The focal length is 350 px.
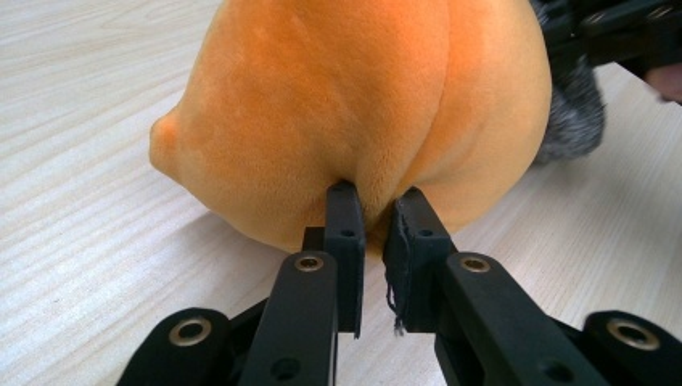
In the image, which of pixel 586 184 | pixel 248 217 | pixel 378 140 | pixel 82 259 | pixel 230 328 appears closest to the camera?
pixel 230 328

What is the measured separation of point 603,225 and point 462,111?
174mm

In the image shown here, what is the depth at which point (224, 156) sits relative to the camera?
0.376 feet

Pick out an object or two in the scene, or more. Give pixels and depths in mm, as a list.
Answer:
- orange plush (362, 105): 98 mm

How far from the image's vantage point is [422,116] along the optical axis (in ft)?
0.315

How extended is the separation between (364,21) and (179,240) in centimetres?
11.8

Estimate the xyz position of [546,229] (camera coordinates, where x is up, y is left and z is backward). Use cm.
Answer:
(-2.1, -11.8, -20.1)

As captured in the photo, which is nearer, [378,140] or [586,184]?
[378,140]

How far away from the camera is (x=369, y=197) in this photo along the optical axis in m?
0.093

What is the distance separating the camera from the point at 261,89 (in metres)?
0.103

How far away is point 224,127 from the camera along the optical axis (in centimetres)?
11.1

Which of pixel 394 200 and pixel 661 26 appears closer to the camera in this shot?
pixel 394 200

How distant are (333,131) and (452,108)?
0.035 metres

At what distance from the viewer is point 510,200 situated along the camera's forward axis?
206 mm

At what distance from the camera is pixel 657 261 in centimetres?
20.6

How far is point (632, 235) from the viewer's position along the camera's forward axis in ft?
0.699

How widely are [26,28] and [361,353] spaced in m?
0.247

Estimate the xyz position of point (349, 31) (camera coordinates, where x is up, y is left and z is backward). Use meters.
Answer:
(0.042, -0.002, -0.091)
